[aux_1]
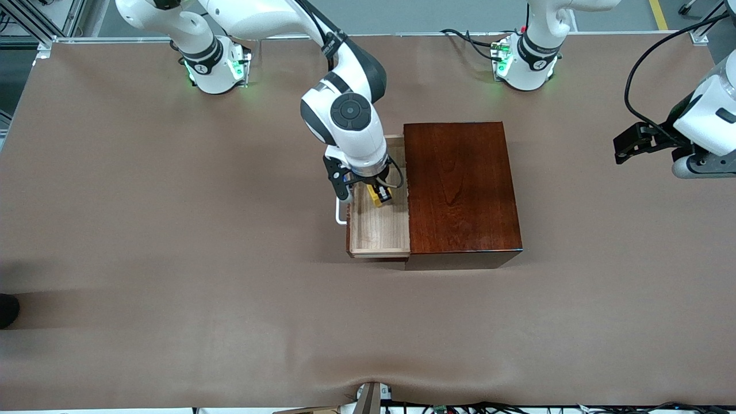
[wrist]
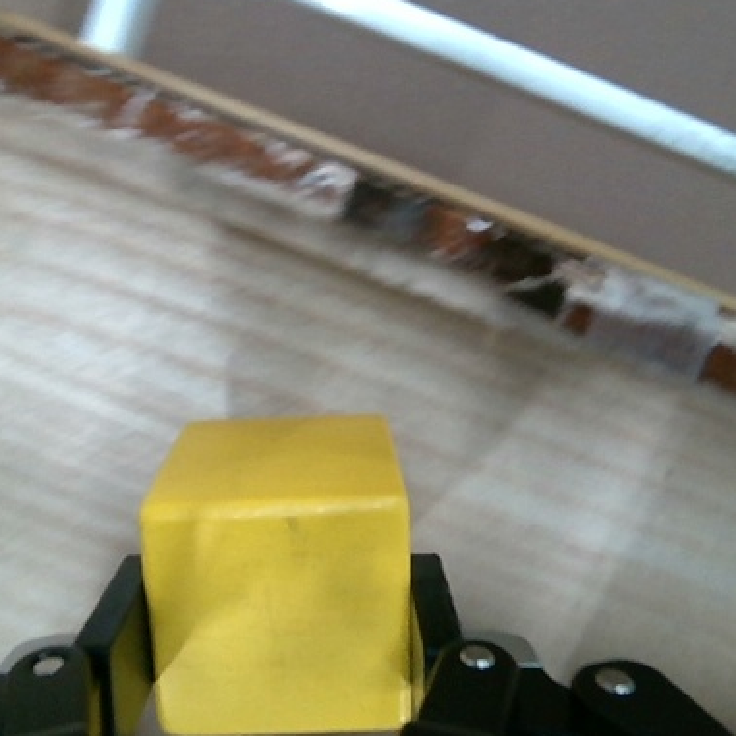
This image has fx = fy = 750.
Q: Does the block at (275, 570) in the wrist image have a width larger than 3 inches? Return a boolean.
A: False
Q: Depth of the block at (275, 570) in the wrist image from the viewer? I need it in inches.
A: The camera is separated from the block at (275, 570) in the wrist image by 5.4 inches.
